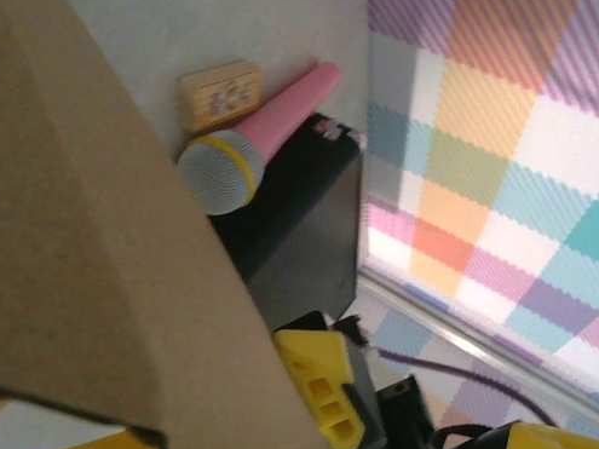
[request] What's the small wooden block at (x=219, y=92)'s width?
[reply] around 3.3 centimetres
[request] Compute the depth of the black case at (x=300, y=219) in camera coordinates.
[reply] around 35.8 centimetres
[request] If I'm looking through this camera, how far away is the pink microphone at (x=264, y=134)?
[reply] around 32.4 centimetres
